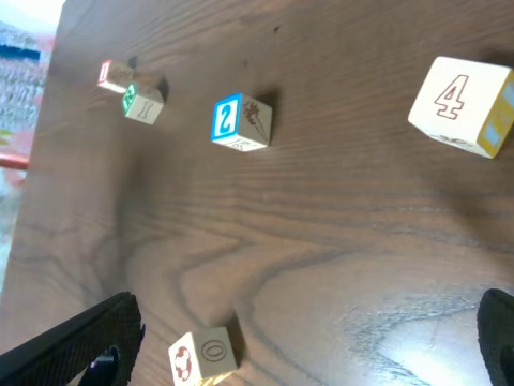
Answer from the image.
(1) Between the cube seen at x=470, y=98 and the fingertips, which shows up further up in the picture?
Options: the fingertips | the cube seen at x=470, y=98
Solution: the cube seen at x=470, y=98
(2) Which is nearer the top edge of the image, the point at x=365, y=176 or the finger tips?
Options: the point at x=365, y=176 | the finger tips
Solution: the point at x=365, y=176
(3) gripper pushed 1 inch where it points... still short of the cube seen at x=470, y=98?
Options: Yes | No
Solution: Yes
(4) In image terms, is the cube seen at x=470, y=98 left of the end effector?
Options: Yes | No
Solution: No
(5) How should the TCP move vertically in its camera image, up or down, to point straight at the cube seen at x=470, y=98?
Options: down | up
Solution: up
